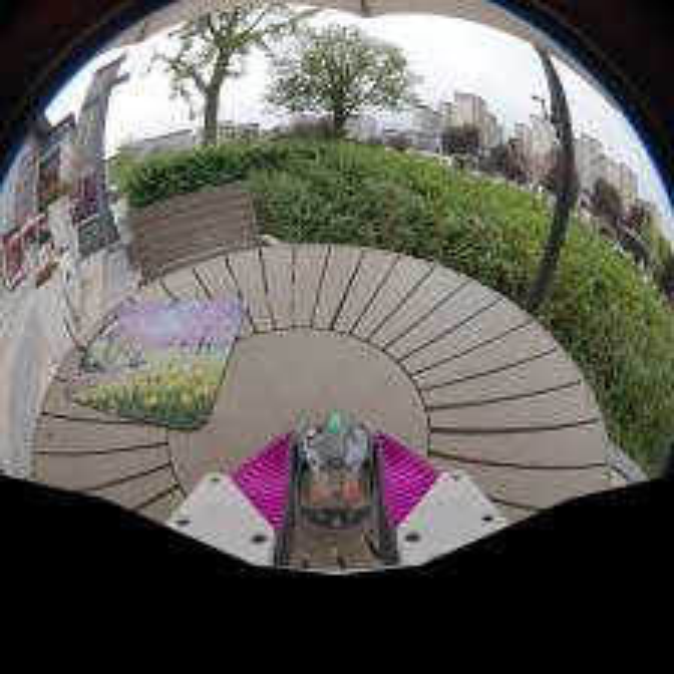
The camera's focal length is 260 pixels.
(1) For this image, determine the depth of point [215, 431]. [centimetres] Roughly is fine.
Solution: roughly 21 centimetres
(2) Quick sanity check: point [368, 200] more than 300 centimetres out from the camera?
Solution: no
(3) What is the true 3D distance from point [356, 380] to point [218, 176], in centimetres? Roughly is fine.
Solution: roughly 351 centimetres
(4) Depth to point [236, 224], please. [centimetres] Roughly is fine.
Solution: roughly 91 centimetres
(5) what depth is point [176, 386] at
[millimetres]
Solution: roughly 242 millimetres
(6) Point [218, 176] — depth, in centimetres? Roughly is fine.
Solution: roughly 264 centimetres
